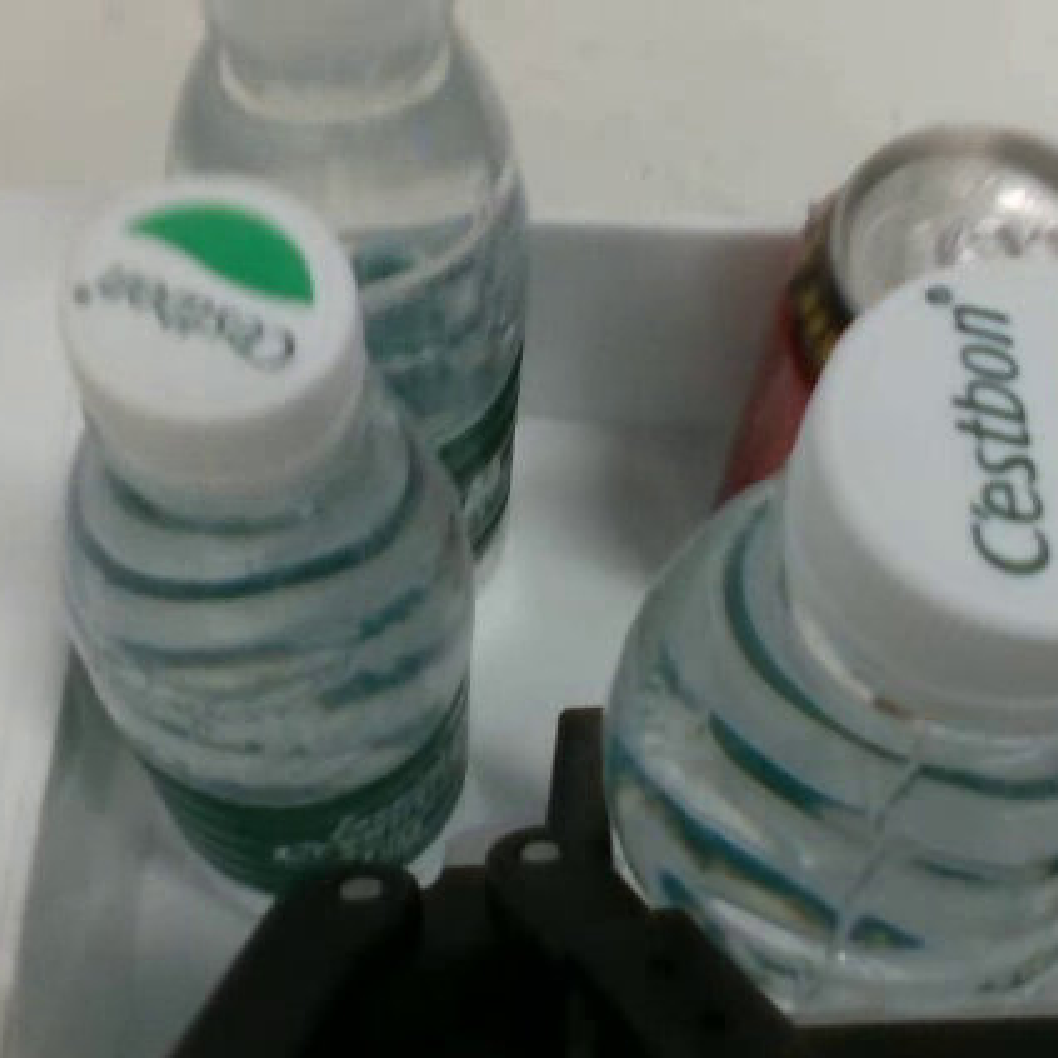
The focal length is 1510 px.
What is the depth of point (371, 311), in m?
0.230
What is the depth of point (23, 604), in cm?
26.7
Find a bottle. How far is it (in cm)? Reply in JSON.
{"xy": [268, 556], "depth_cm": 18.7}
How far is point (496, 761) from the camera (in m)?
0.339
